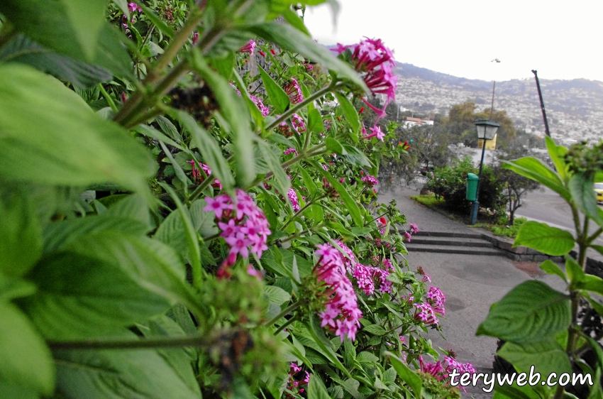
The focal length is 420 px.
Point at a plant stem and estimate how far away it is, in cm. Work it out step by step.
Pixel: (132, 342)
Edge pixels: (48, 345), (208, 341)
Apparent size = sqrt((208 - 48)^2 + (345 - 341)^2) = 160 px
True size: about 8.8 cm
Distance from the camera = focal length * true size / apparent size = 420 * 8.8 / 160 = 23.1 cm
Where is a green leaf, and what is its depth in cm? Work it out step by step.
Pixel: (105, 285)
Edge pixels: (24, 302), (184, 268)
Apparent size = sqrt((184 - 24)^2 + (302 - 268)^2) = 164 px
True size: about 8.9 cm
Distance from the camera = focal length * true size / apparent size = 420 * 8.9 / 164 = 22.8 cm
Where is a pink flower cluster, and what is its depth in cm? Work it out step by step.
Pixel: (337, 294)
Edge pixels: (325, 243), (352, 340)
Apparent size = sqrt((352 - 325)^2 + (340 - 243)^2) = 101 px
True size: about 7.6 cm
Distance from the camera = focal length * true size / apparent size = 420 * 7.6 / 101 = 31.6 cm
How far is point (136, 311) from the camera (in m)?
0.231
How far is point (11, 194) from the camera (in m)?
0.228
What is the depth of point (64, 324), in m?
0.228
